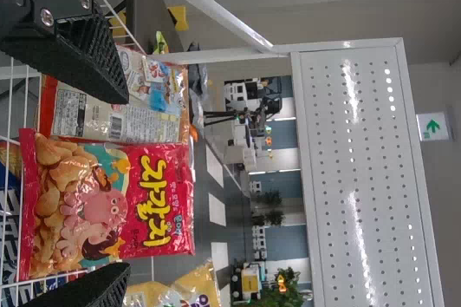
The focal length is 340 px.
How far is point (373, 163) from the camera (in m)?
0.53
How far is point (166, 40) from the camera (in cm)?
166.0
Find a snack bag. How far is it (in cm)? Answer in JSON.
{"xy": [103, 203], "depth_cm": 42.7}
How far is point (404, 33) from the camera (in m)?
2.32
